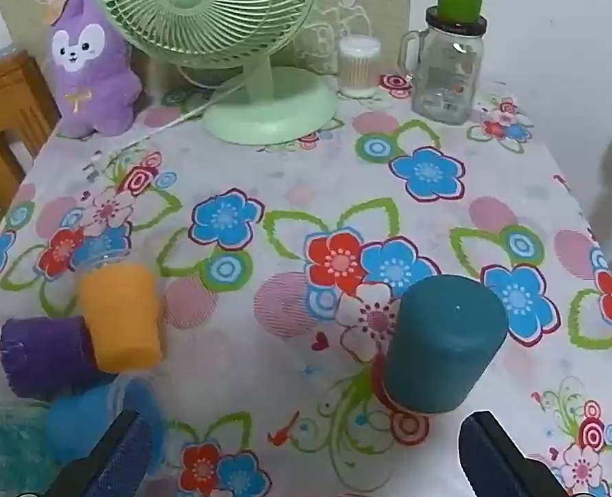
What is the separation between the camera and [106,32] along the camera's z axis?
0.46 m

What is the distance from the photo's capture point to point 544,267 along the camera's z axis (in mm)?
361

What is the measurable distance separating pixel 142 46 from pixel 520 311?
17.81 inches

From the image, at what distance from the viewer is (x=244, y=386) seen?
308 millimetres

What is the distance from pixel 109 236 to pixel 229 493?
0.957 ft

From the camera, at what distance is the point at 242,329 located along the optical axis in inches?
13.36

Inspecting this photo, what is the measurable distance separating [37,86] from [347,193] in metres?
0.52

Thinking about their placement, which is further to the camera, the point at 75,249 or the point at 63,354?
the point at 75,249

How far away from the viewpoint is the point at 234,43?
364 millimetres

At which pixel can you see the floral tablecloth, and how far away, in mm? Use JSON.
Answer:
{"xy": [446, 214], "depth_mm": 406}

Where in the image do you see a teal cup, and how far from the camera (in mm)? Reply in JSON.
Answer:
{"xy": [446, 343], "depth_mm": 209}

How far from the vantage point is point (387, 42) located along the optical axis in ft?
1.83

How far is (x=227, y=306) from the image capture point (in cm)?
35.3

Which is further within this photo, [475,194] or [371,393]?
[475,194]

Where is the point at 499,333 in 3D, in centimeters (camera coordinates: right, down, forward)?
(10.5, 4.4, 21.0)

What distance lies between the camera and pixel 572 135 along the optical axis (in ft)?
2.17

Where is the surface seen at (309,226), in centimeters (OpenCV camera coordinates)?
(0.3, -2.1, 40.5)

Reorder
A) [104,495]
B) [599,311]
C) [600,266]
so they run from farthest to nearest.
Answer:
[600,266], [599,311], [104,495]

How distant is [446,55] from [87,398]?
1.594ft
